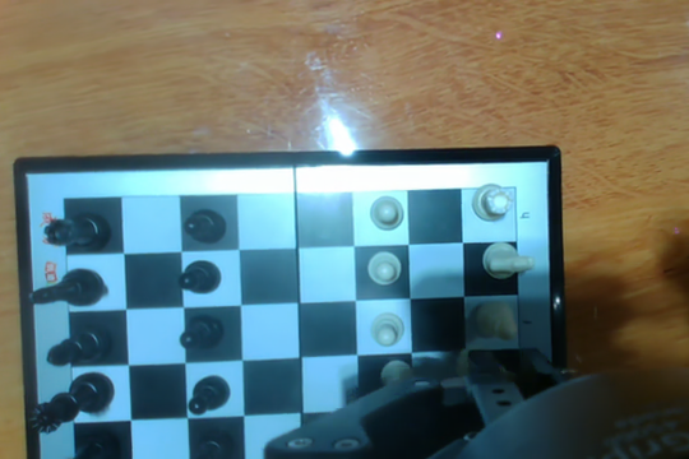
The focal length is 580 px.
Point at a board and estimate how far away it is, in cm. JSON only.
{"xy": [295, 301], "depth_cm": 23.3}
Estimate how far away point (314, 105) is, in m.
0.246
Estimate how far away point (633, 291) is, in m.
0.255
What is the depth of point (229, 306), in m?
0.232
